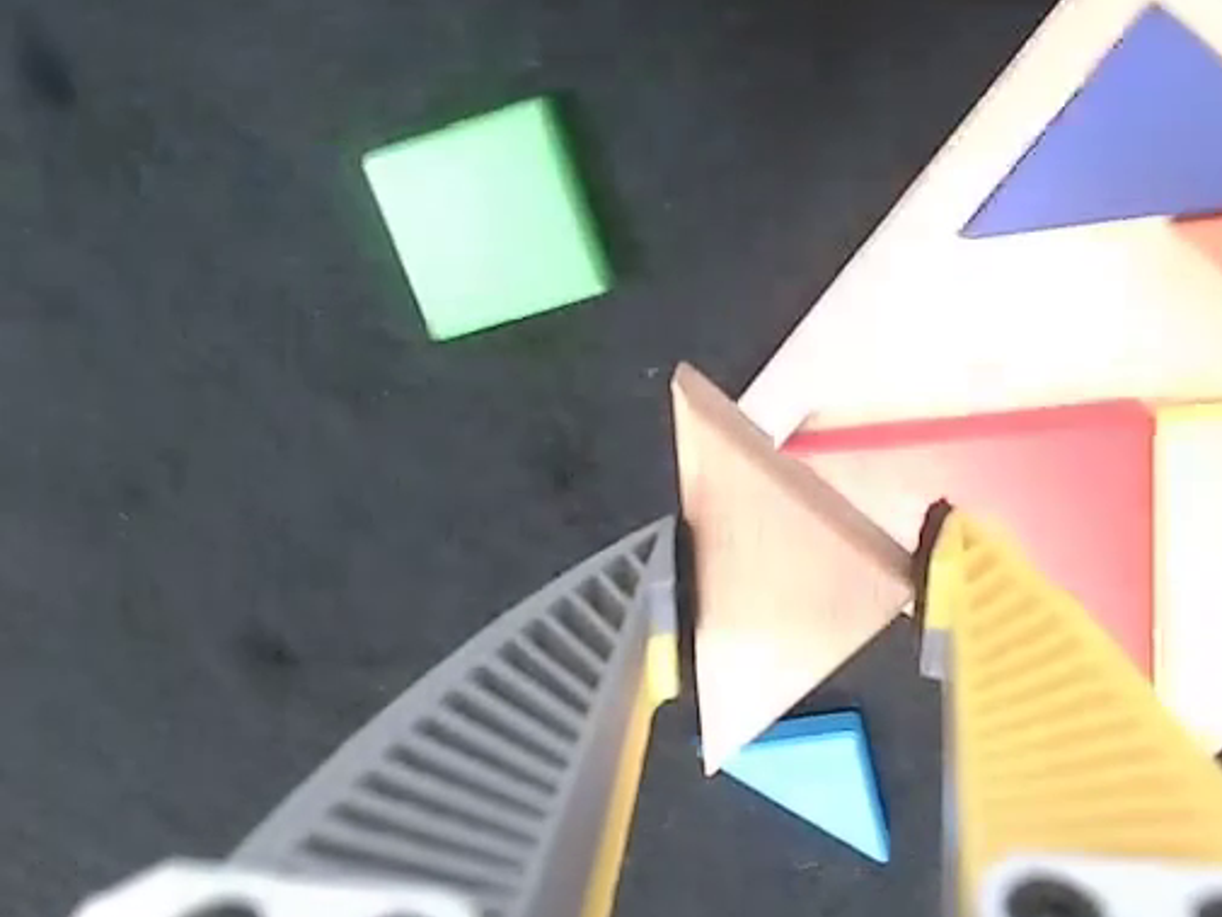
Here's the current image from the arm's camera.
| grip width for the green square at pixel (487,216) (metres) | 0.036 |
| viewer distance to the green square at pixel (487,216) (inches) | 7.6 |
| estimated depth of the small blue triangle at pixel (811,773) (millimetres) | 229 |
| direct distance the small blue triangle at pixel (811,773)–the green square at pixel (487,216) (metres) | 0.130 |
